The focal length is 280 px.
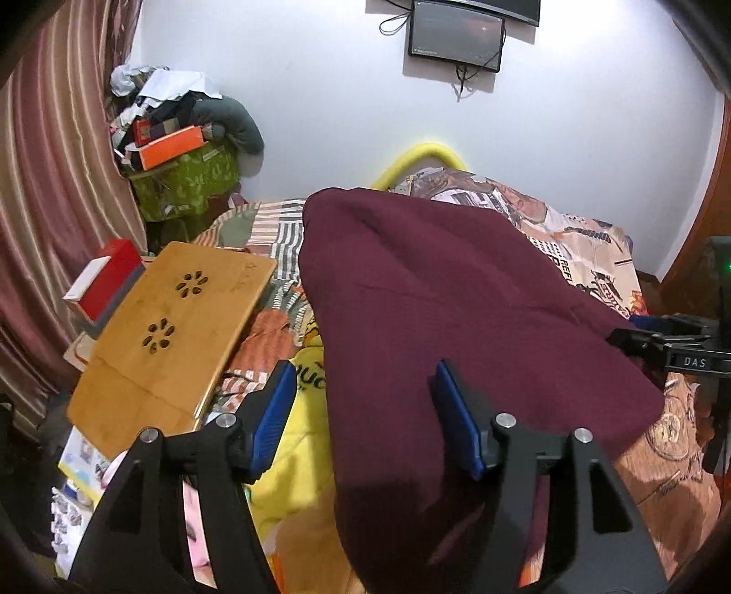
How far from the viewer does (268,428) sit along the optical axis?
7.8cm

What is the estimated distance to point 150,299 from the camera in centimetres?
44.6

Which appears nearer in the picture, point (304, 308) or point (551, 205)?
point (304, 308)

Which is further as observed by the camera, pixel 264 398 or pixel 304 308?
pixel 304 308

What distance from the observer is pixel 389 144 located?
117.4cm

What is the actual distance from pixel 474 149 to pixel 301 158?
2.766ft

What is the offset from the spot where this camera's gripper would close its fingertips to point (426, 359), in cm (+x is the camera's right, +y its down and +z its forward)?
(3.0, -0.3, 0.5)

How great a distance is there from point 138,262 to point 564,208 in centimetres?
192.3

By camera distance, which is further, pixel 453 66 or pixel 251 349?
pixel 453 66

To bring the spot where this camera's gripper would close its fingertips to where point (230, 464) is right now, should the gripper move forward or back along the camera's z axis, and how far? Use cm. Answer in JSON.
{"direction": "back", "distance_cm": 7.3}

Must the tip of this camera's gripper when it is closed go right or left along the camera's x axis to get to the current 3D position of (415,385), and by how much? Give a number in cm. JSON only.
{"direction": "right", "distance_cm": 2.2}

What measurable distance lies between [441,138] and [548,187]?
635mm

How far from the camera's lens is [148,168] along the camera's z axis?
0.751 m

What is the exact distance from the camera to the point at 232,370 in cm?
40.5

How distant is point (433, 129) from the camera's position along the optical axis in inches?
43.05

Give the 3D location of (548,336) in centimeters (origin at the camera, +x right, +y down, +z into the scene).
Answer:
(11.4, 2.5, 14.8)

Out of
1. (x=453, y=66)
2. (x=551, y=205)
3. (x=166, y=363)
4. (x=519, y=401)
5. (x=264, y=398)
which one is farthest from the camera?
(x=551, y=205)

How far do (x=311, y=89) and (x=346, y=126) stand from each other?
25.3 centimetres

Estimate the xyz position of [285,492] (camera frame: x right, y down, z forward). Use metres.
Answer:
(-0.081, 0.196, 0.221)

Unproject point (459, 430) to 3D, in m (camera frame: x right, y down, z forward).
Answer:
(0.030, 0.044, 0.081)

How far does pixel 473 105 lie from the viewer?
0.975 m

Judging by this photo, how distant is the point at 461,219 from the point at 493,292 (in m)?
0.090

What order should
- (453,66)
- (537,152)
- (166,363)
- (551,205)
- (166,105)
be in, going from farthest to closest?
(551,205)
(537,152)
(453,66)
(166,105)
(166,363)

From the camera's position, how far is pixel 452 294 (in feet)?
0.586

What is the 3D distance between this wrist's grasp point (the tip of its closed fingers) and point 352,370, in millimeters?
7

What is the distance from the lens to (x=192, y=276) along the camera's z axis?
498 mm

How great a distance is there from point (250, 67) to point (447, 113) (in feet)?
3.139
